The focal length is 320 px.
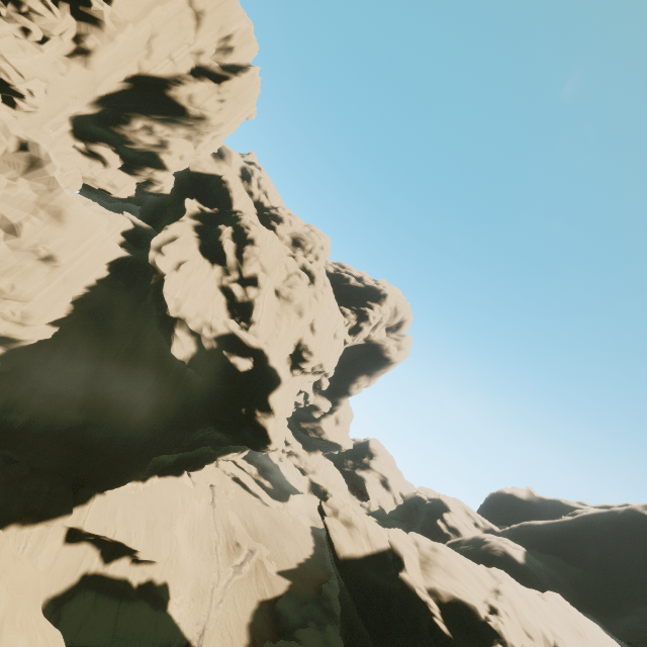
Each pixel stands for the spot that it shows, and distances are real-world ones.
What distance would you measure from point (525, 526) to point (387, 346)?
121 feet

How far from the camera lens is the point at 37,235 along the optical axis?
20.7 meters

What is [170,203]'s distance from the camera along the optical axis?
4384 centimetres

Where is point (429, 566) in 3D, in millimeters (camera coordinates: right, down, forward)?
(7552, 17380, 23125)

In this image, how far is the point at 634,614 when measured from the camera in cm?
3594

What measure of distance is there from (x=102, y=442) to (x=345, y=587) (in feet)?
74.6

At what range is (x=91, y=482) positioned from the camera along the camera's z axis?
25906mm

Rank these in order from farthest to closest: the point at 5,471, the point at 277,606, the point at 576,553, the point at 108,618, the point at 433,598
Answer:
the point at 576,553 > the point at 277,606 > the point at 108,618 > the point at 5,471 > the point at 433,598

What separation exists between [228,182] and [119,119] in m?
17.2

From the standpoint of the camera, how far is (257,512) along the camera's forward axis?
50.8 meters

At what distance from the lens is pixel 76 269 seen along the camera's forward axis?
75.5ft

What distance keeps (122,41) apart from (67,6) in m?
3.03

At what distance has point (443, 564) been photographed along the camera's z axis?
23.4 m

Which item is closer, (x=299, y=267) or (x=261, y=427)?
(x=261, y=427)

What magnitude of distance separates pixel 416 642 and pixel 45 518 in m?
27.0

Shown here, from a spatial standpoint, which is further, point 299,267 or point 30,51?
point 299,267

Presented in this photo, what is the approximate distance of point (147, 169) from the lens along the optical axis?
1383 inches

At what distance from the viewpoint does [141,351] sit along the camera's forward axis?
26875mm

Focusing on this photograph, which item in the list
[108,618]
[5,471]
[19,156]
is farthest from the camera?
[108,618]

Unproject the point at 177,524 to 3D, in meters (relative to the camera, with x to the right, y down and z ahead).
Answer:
(-17.22, 23.65, 38.12)

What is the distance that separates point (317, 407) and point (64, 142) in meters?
58.3

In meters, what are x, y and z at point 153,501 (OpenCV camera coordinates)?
(-18.07, 18.93, 34.31)

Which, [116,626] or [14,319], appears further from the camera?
[116,626]
